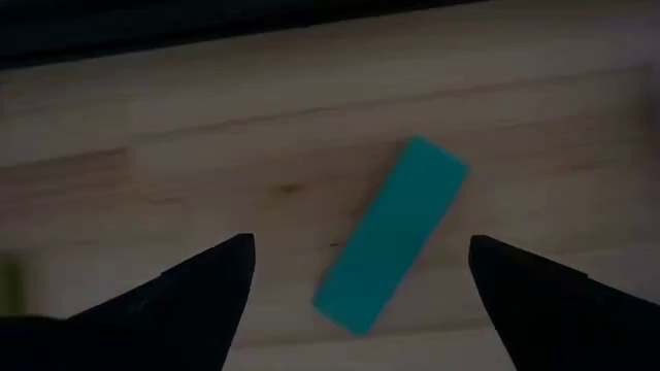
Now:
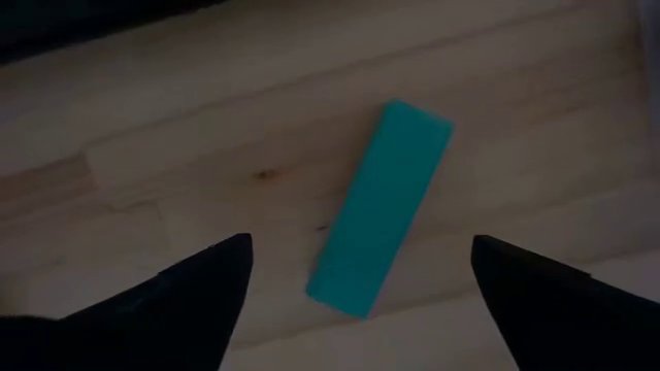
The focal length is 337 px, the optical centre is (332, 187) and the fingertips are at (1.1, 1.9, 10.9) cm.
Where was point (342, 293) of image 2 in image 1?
[347, 307]
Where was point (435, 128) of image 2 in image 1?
[453, 165]
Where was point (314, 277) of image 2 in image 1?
[321, 289]
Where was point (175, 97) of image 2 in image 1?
[222, 107]
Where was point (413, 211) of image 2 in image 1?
[424, 239]
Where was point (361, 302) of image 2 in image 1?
[363, 318]
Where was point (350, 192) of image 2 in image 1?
[367, 214]
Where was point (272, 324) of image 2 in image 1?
[275, 330]
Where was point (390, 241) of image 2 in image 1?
[399, 264]
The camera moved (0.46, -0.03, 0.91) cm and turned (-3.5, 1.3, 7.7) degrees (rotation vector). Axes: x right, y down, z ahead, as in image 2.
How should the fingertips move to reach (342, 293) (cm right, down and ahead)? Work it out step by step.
Match in image 1: (347, 307)
Lens distortion: small
Corrected for the turn = (347, 307) rotated by (3.5, -1.3, -7.7) degrees = (353, 282)
Parallax in x = 353 − 342 = 11 px
Pixels from centre = 353 − 332 = 21 px
Depth = (focal length × move right − pixels from centre × move ahead) ÷ parallax = (337 × 0.46 − 21 × 0.91) ÷ 11 = (155.02 − 19.11) ÷ 11 = 135.91 ÷ 11 = 12.4 cm
Right of the camera = (x − centre x) × depth ÷ focal length = (342 − 332) × 12.4 ÷ 337 = 0.4 cm
Down from the camera = (y − centre y) × depth ÷ focal length = (293 − 187) × 12.4 ÷ 337 = 3.9 cm
Offset = (right, down, depth) − fingertips = (0.4, 3.9, 12.4) − (1.1, 1.9, 10.9) = (-0.7, 2.0, 1.5) cm
Between the fingers? no
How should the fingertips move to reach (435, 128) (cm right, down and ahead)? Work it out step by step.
Match in image 1: (453, 165)
Lens distortion: small
Corrected for the turn = (453, 165) rotated by (3.5, -1.3, -7.7) degrees = (440, 129)
Parallax in x = 440 − 435 = 5 px, too small to triangulate
Estimated depth ≈ 11.4 cm
Right of the camera = (x − centre x) × depth ÷ focal length = (435 − 332) × 11.4 ÷ 337 = 3.5 cm
Down from the camera = (y − centre y) × depth ÷ focal length = (128 − 187) × 11.4 ÷ 337 = -2.0 cm
Offset = (right, down, depth) − fingertips = (3.5, -2.0, 11.4) − (1.1, 1.9, 10.9) = (2.4, -3.9, 0.5) cm
Between the fingers? no
